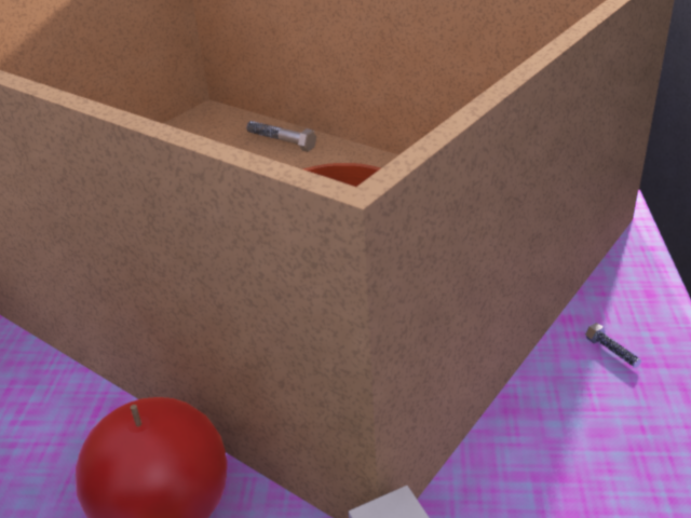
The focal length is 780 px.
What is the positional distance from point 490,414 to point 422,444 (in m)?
0.07

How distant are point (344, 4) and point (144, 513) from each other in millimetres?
393

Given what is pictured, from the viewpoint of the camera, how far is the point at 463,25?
1.687 ft

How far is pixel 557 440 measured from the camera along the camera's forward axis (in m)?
0.37

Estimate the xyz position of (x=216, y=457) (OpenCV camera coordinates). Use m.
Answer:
(-0.054, 0.083, 0.326)

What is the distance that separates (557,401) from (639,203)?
0.674 ft

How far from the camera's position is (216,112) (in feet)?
2.26

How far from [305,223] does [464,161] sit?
6.7 centimetres

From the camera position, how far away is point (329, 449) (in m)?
0.32

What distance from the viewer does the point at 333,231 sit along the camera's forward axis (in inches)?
9.72

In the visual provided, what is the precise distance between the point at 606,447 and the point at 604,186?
0.490 ft

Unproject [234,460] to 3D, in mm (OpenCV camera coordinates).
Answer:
(-53, 97, 375)

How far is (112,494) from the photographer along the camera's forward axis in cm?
30.6

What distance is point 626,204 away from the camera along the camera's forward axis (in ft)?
1.62

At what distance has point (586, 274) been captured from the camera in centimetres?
46.9

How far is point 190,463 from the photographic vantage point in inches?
12.36

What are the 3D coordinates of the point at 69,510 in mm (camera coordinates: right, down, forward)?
(-126, 115, 357)
